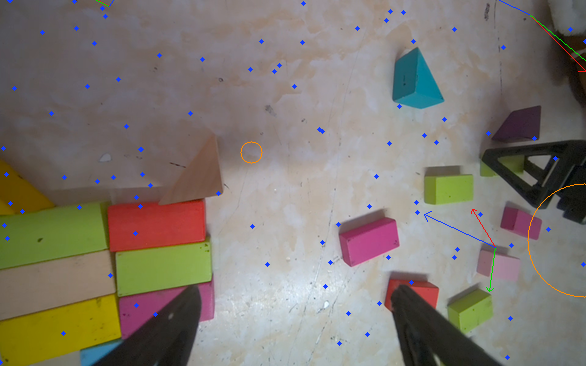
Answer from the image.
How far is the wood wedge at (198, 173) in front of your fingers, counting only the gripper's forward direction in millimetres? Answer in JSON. {"estimate_mm": 65}
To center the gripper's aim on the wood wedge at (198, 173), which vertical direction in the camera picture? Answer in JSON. {"estimate": "up"}
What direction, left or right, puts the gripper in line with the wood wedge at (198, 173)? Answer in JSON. {"estimate": "left"}
